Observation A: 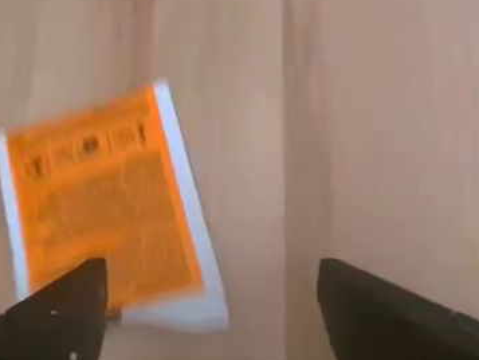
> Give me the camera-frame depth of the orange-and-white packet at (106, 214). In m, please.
approximately 0.131 m
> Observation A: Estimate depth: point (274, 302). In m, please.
approximately 0.124 m
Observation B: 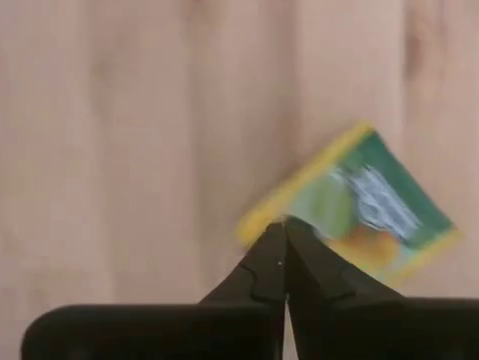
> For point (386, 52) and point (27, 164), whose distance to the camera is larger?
point (27, 164)
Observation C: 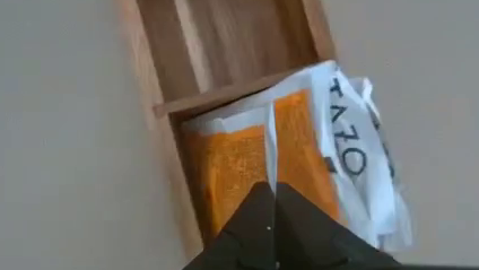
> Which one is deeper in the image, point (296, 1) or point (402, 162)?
point (402, 162)
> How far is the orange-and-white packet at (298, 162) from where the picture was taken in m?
approximately 0.130 m
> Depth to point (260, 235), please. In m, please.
approximately 0.071 m
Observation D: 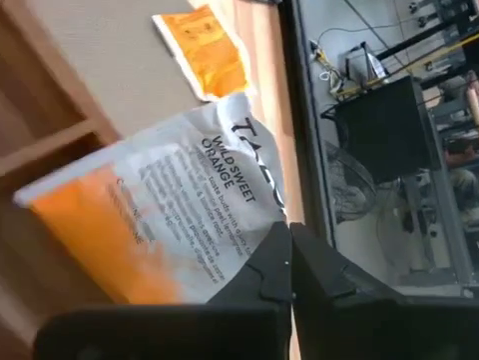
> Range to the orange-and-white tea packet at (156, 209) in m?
approximately 0.097 m
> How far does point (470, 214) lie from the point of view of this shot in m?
approximately 2.376 m
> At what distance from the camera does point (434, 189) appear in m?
approximately 2.139 m
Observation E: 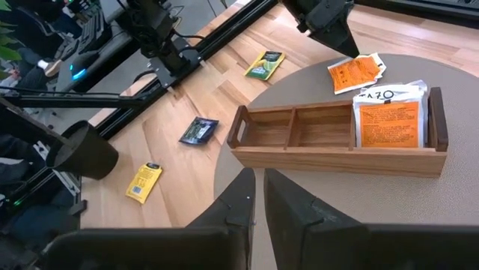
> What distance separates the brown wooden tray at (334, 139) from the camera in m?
approximately 0.319 m
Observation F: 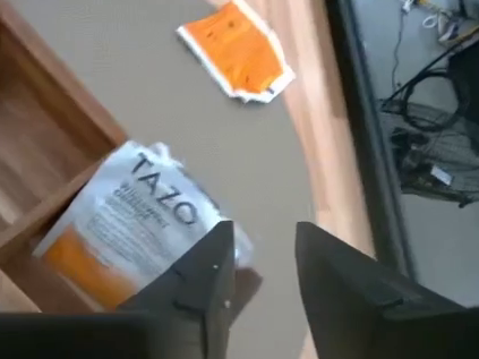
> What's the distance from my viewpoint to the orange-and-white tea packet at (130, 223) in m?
approximately 0.148 m
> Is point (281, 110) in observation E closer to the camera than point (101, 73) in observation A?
nope
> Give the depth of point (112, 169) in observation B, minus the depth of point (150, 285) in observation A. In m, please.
0.029 m
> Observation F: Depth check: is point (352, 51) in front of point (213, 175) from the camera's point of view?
nope
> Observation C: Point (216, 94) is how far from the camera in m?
approximately 0.140 m
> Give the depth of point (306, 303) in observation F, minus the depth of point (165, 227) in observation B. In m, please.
-0.055 m
